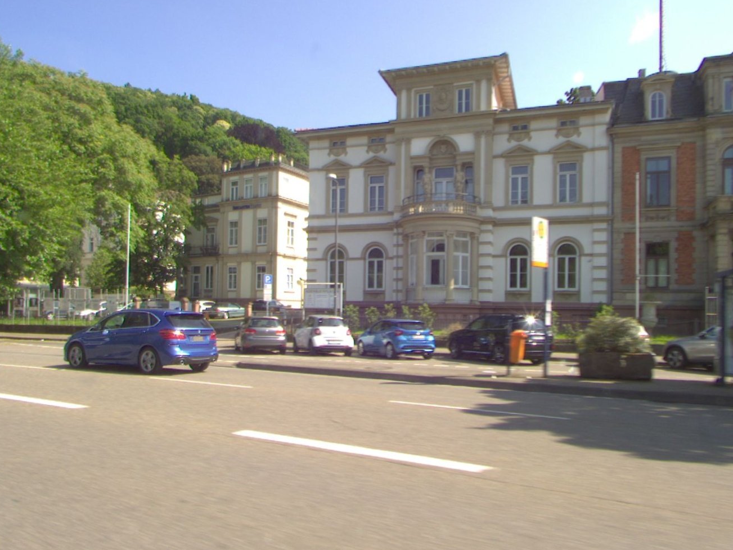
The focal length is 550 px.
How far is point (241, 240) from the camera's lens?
175 ft

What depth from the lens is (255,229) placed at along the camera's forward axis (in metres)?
52.4

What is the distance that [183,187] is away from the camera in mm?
54029

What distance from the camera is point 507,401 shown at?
972 cm

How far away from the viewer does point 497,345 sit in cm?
1894

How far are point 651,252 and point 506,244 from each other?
34.0ft

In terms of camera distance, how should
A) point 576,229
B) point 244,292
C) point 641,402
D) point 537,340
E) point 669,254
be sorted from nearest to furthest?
1. point 641,402
2. point 537,340
3. point 576,229
4. point 669,254
5. point 244,292

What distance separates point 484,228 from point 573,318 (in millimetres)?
6486

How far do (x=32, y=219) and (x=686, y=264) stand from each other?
3272 centimetres

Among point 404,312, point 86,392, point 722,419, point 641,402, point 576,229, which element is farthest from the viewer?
point 576,229

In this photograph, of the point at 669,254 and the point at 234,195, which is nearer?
the point at 669,254

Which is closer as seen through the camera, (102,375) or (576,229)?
(102,375)

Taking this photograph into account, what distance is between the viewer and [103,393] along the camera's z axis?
9.48m

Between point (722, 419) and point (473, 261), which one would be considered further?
point (473, 261)

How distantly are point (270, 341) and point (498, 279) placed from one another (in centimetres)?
1460

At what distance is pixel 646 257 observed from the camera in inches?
1110

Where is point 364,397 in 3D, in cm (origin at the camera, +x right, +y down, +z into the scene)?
(-3, 210, 977)

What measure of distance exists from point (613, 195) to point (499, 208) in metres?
5.80

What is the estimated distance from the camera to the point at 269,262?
51281 mm

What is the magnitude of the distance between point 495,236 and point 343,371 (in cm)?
1898

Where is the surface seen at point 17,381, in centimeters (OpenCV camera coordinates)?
(-696, 204, 1091)

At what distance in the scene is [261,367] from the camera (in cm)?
1511

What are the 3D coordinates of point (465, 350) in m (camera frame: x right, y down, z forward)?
(3.65, 2.69, 20.26)
